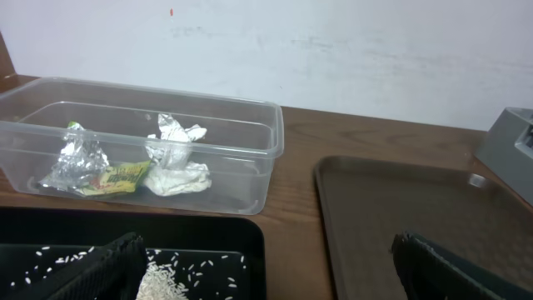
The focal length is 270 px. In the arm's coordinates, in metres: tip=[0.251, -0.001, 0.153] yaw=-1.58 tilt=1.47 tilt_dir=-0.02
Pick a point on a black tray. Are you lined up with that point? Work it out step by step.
Black tray: at (204, 237)
Spot straight below the gripper: below the image
Gap right in the image: about -0.043 m
Gap up in the image: about 0.121 m
Image right, in the arm's axes = (cos(yaw), sin(yaw)) = (cos(-1.58), sin(-1.58)) = (-0.009, -1.000)
Image up, in the arm's axes = (-sin(yaw), cos(yaw)) = (1.000, -0.009)
Move = gap right * image right + gap up * image up = -0.043 * (-0.009, -1.000) + 0.121 * (1.000, -0.009) = (0.121, 0.042) m
Goal = tip + move = (0.251, -0.001) + (0.121, 0.042) = (0.372, 0.041) m
Distance to move = sqrt(0.121^2 + 0.042^2) = 0.128 m
Lined up (within 0.02 m)? 0.128 >= 0.02, so no
